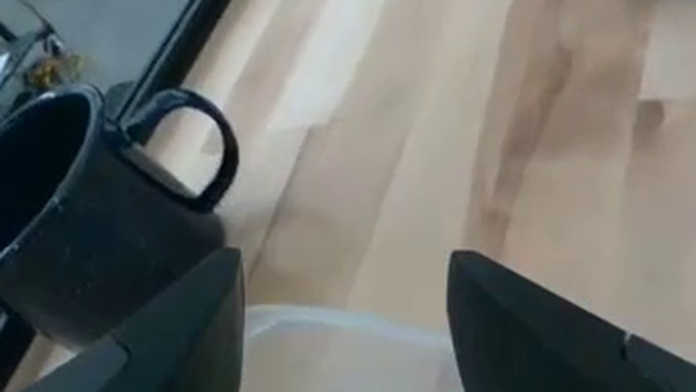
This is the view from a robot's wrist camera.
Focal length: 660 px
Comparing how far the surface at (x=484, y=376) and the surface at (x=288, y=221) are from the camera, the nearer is the surface at (x=484, y=376).
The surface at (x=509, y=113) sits 26 cm from the camera.
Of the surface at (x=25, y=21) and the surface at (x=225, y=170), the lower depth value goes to the surface at (x=225, y=170).
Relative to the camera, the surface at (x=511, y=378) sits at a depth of 9 cm.
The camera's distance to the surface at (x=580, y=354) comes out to 7 cm.
